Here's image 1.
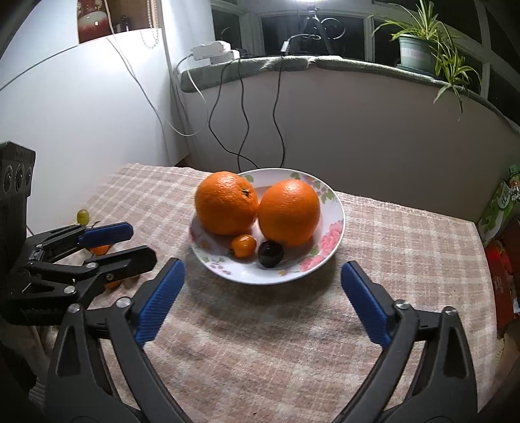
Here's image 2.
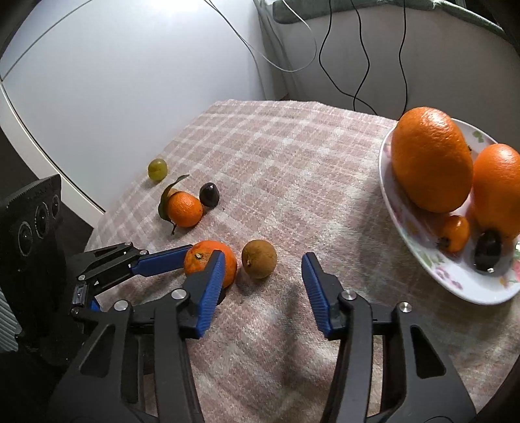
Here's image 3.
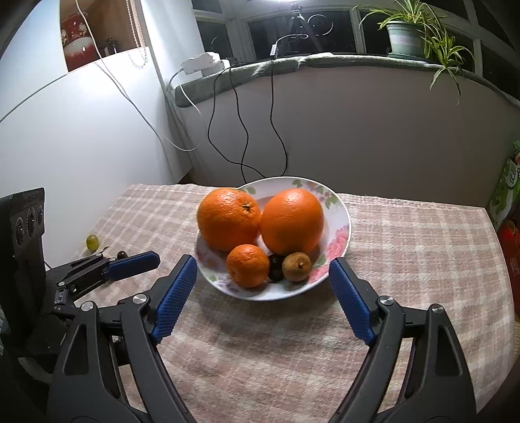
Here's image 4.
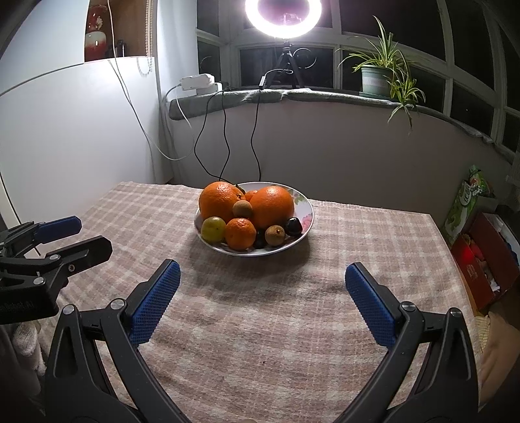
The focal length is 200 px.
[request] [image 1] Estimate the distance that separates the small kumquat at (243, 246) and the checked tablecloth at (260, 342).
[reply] ~9.9 centimetres
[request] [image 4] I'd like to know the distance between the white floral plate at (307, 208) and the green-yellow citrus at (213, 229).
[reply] Close to 14.5 centimetres.
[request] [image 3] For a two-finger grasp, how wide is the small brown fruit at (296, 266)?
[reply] It's about 2.6 centimetres across.
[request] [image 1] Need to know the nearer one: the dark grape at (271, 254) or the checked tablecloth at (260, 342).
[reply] The checked tablecloth, I think.
